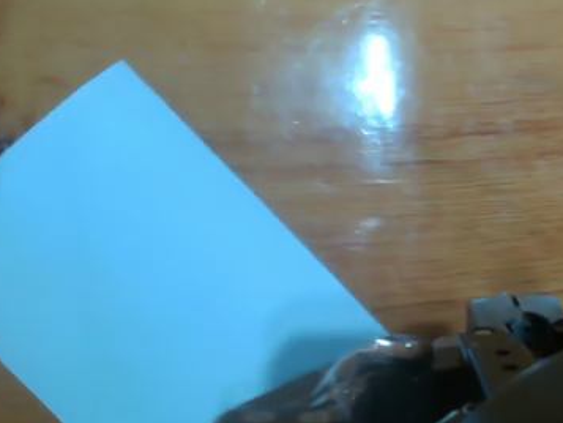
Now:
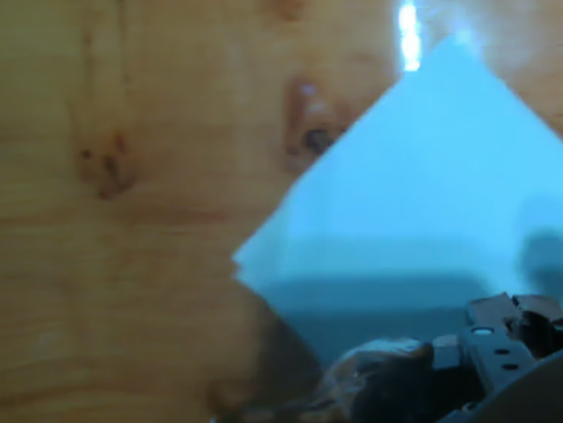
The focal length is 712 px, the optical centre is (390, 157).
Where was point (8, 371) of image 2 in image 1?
out of view
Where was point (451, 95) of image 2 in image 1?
[121, 112]
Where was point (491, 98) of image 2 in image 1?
[156, 116]
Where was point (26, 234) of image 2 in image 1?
out of view
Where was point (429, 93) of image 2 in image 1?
[102, 110]
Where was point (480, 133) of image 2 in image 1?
[144, 145]
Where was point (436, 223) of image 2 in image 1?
[100, 221]
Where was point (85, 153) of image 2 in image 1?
out of view
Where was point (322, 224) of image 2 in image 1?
out of view
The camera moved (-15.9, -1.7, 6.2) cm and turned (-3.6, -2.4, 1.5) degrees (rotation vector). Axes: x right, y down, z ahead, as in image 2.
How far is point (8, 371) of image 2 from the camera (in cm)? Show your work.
Same point in image 1: out of view, so can't triangulate
Depth ~ 32.8 cm
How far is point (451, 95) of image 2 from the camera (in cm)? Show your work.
Same point in image 1: (121, 112)
Lens distortion: small
Corrected for the turn = (121, 112) rotated by (3.6, 2.4, -1.5) degrees = (152, 74)
Shift in x = 152 - 451 = -299 px
Pixels from centre = 152 - 390 = -238 px
Depth = (focal length * move right - pixels from centre * move ahead) / shift = (712 * (-15.9) - (-238) * 6.2) / (-299) = (-11320.8 - (-1475.6)) / (-299) = -9845.2 / (-299) = 32.9 cm
